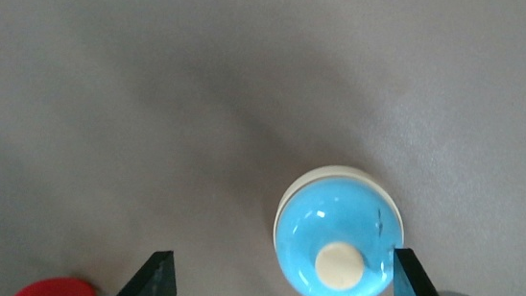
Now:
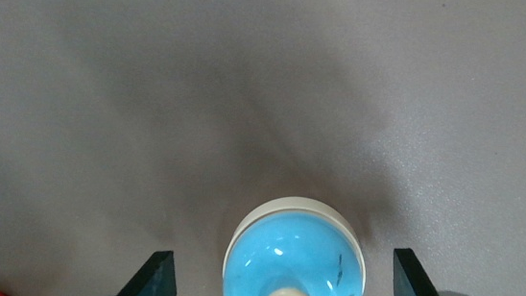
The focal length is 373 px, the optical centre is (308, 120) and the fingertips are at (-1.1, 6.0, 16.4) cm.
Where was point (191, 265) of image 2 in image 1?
[244, 238]
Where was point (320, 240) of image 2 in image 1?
[357, 199]
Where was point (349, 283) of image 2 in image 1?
[390, 234]
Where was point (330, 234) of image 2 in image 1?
[366, 193]
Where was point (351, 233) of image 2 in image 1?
[385, 190]
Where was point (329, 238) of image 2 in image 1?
[366, 197]
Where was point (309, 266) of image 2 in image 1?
[351, 222]
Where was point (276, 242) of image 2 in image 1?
[318, 206]
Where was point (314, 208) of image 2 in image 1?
[348, 172]
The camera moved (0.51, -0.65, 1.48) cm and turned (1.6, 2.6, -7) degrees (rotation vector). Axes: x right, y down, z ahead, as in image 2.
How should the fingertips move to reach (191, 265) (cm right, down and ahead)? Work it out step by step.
In image 1: (244, 238)
Lens distortion: small
With the camera's turn undone = (244, 238) rotated by (-1.6, -2.6, 7) degrees = (211, 241)
Disparity in y = 241 - 265 = -24 px
Pixels from centre = 241 - 120 = 121 px
Depth = (focal length × move down - pixels from centre × move ahead) / disparity = (373 × (-0.65) - 121 × 1.48) / (-24) = (-242.45 - 179.08) / (-24) = -421.53 / (-24) = 17.6 cm
Right of the camera = (x - centre x) × depth / focal length = (191 - 308) × 17.6 / 373 = -5.5 cm
Down from the camera = (y - centre y) × depth / focal length = (265 - 120) × 17.6 / 373 = 6.8 cm
From the fingertips = (right, down, depth) - fingertips = (-5.5, 6.8, 17.6) - (-1.1, 6.0, 16.4) = (-4.4, 0.8, 1.2) cm
Between the fingers? maybe
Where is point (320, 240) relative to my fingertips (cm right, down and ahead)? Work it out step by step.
In image 1: (357, 199)
Lens distortion: small
With the camera's turn undone = (357, 199) rotated by (-1.6, -2.6, 7) degrees = (330, 214)
Disparity in y = 214 - 240 = -26 px
Pixels from centre = 214 - 120 = 94 px
Depth = (focal length × move down - pixels from centre × move ahead) / disparity = (373 × (-0.65) - 94 × 1.48) / (-26) = (-242.45 - 139.12) / (-26) = -381.57 / (-26) = 14.7 cm
Right of the camera = (x - centre x) × depth / focal length = (320 - 308) × 14.7 / 373 = 0.5 cm
Down from the camera = (y - centre y) × depth / focal length = (240 - 120) × 14.7 / 373 = 4.7 cm
From the fingertips = (right, down, depth) - fingertips = (0.5, 4.7, 14.7) - (-1.1, 6.0, 16.4) = (1.6, -1.3, -1.7) cm
Between the fingers? maybe
